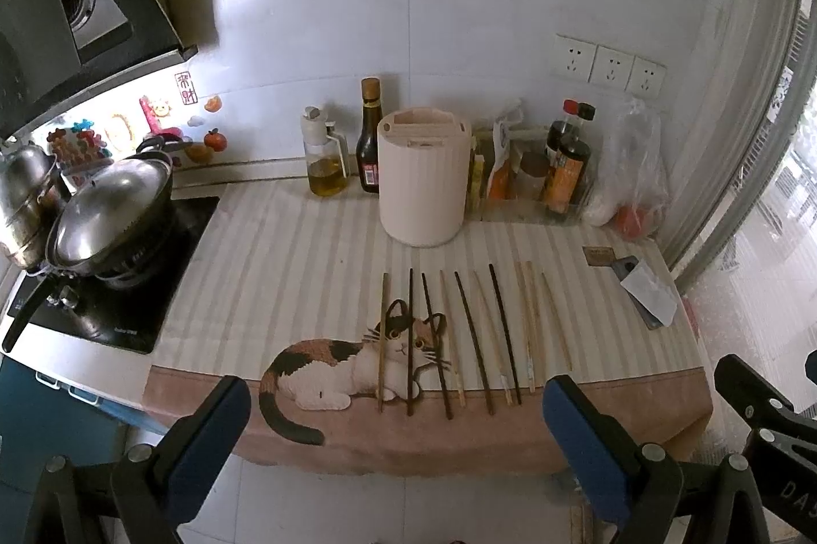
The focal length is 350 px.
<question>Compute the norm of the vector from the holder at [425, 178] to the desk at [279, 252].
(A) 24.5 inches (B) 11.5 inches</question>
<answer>(B)</answer>
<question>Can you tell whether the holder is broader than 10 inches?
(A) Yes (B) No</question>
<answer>(B)</answer>
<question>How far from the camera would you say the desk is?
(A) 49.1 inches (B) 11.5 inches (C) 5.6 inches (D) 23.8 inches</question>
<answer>(D)</answer>
